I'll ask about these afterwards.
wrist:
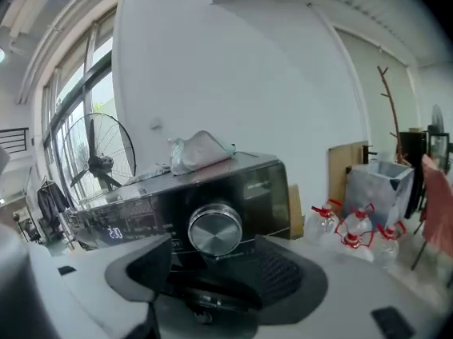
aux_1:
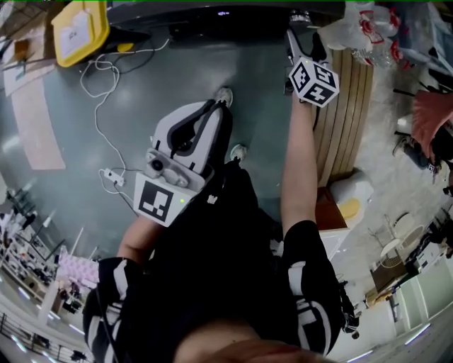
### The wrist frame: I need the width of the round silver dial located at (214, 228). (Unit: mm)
70 mm

